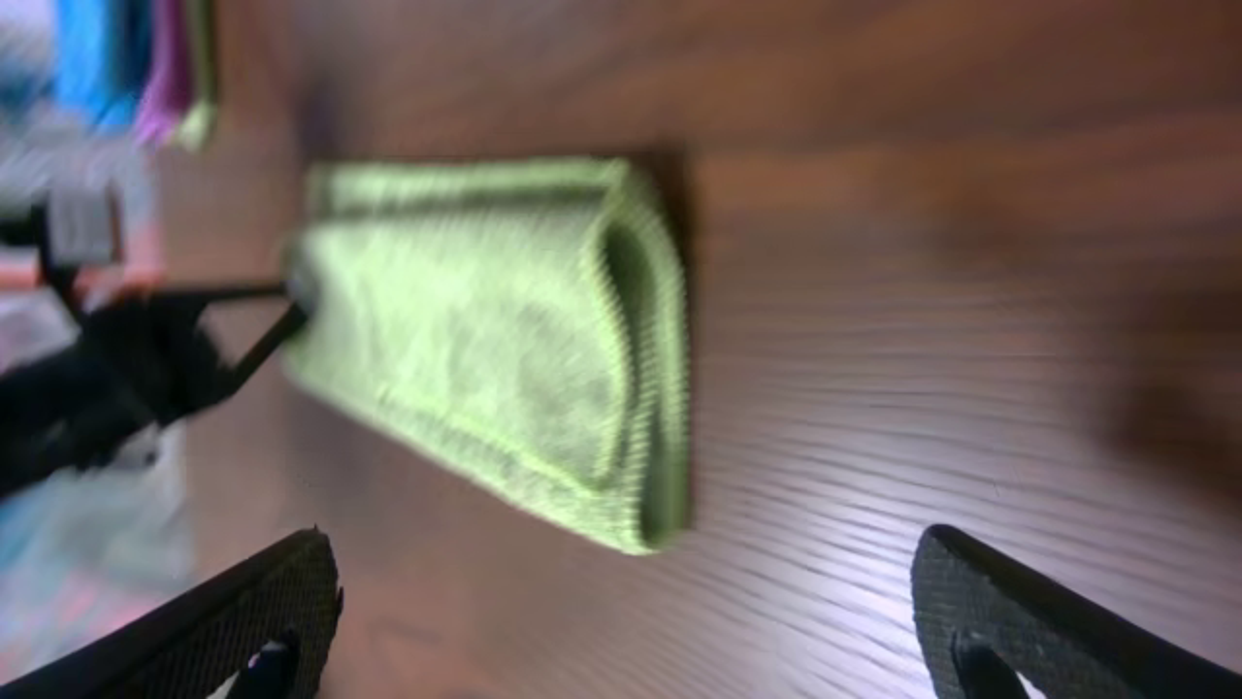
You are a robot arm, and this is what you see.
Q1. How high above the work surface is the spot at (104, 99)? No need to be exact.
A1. It's 0.07 meters up.

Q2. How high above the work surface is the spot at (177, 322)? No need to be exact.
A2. It's 0.07 meters up.

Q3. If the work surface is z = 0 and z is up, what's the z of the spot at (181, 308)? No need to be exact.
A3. It's 0.07 meters up.

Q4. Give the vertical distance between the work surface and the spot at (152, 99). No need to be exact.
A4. It's 0.04 meters up.

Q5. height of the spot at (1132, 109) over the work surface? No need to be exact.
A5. Its height is 0.00 meters.

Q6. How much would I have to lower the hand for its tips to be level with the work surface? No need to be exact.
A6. The tips are 0.07 meters up.

